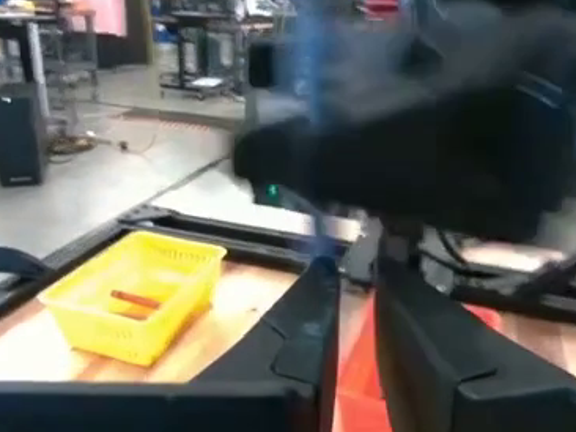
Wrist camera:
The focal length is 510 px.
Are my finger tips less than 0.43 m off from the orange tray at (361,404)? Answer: yes
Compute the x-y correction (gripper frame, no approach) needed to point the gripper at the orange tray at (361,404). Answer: right by 0.023 m, down by 0.205 m
